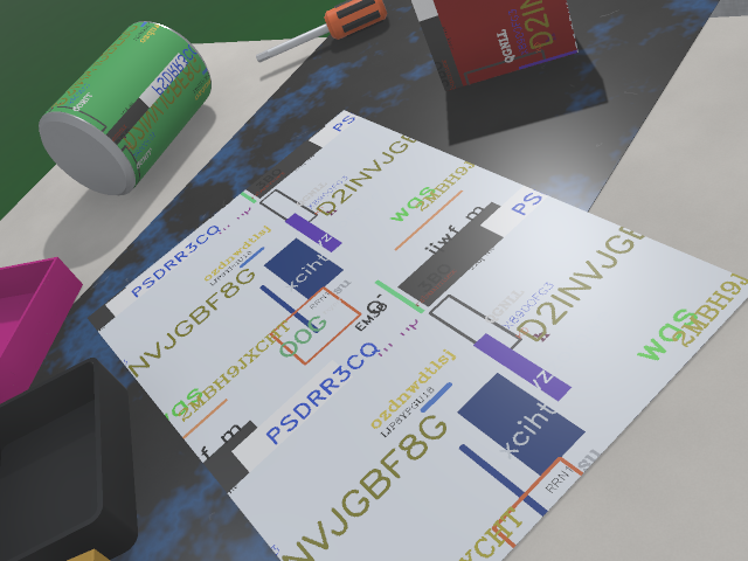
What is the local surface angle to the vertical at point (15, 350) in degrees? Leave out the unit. 0
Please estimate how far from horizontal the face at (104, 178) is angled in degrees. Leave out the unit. 90
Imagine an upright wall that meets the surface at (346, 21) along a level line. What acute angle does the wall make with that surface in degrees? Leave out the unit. 21
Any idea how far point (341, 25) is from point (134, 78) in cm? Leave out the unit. 15.4
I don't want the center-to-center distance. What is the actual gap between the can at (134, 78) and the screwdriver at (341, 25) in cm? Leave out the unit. 3.8
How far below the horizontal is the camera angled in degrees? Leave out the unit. 41
